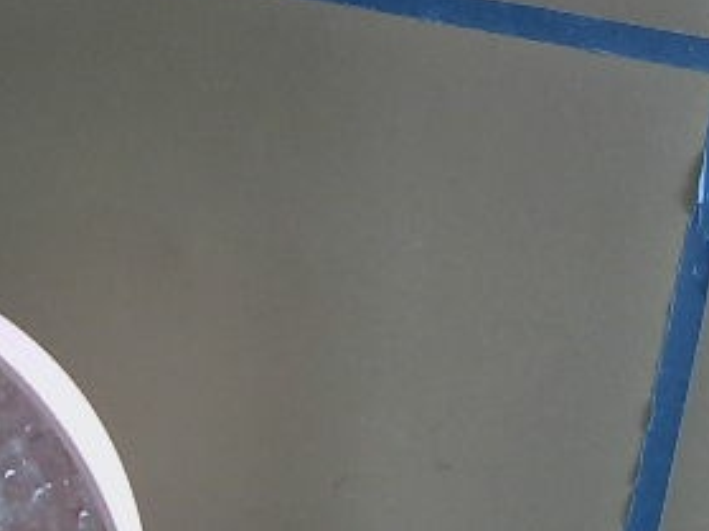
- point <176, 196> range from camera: 37 centimeters
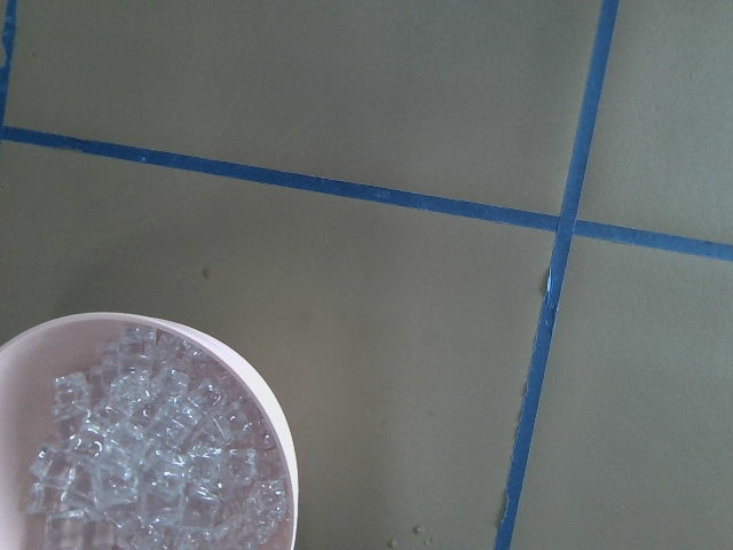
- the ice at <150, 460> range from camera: 33 centimeters
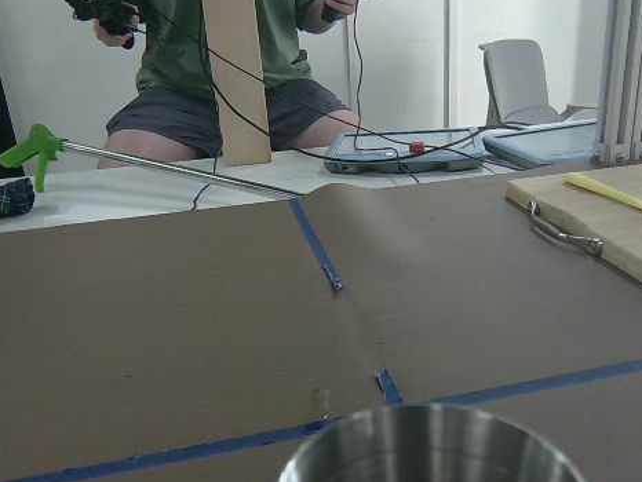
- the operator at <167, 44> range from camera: 155 centimeters
